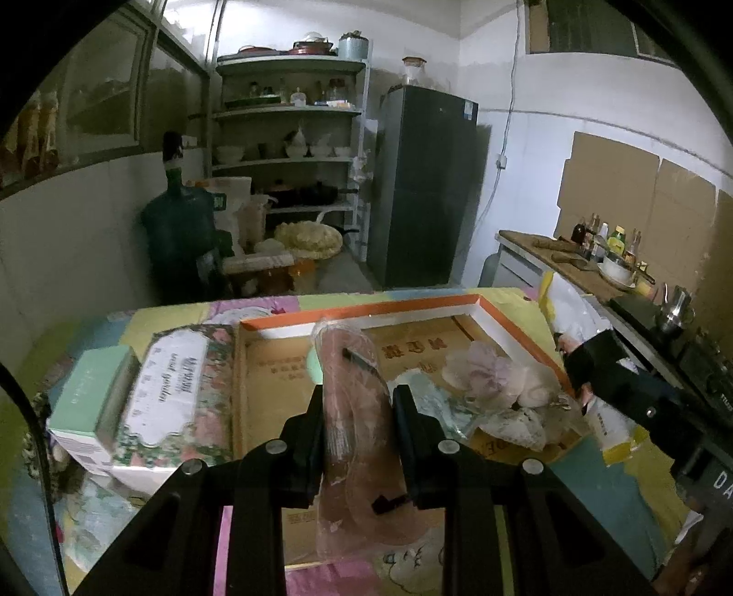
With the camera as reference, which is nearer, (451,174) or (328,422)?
(328,422)

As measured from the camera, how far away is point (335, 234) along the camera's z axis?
3.781 feet

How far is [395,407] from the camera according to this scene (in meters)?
0.104

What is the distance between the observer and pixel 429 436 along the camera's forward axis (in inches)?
3.33

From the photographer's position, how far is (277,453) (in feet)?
0.241

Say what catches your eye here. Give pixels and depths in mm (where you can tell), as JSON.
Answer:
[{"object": "cardboard tray", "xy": [366, 316], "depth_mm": 310}, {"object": "flowered tissue pack", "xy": [168, 389], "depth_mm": 151}, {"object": "mint-green box", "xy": [87, 394]}, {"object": "pink bag", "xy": [355, 404], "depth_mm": 98}]

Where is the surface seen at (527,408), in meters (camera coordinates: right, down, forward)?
(0.130, 0.071, 0.189)

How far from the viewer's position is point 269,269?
888 millimetres

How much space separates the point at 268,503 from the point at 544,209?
1822mm

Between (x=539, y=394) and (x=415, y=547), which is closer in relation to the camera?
(x=415, y=547)

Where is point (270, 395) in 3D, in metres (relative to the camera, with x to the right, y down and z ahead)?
(-0.081, 0.066, 0.228)

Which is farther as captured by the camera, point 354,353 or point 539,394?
point 539,394

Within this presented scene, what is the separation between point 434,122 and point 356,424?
6.171ft

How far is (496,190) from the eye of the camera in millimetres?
1681

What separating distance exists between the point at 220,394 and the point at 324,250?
1042 millimetres

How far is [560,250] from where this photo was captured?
0.960m

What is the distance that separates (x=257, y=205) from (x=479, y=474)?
4.404 feet

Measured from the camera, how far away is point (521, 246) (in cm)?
94.7
